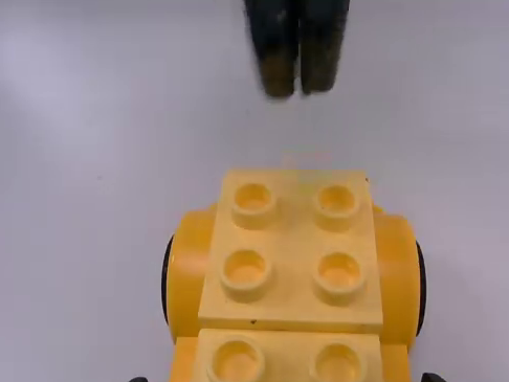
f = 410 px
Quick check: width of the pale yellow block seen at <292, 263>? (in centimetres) ~3.1 cm
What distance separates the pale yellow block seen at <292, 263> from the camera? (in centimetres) ~7.6 cm
